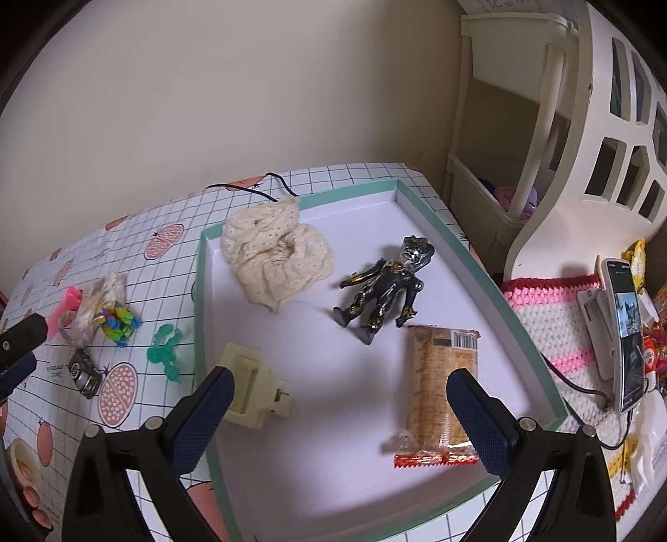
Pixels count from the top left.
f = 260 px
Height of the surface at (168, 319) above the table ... 0 mm
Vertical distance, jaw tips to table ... 52 mm
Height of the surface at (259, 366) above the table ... 28 mm
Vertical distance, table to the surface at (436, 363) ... 30 mm
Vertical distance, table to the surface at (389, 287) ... 32 mm
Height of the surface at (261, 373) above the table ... 28 mm
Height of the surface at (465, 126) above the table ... 70 mm
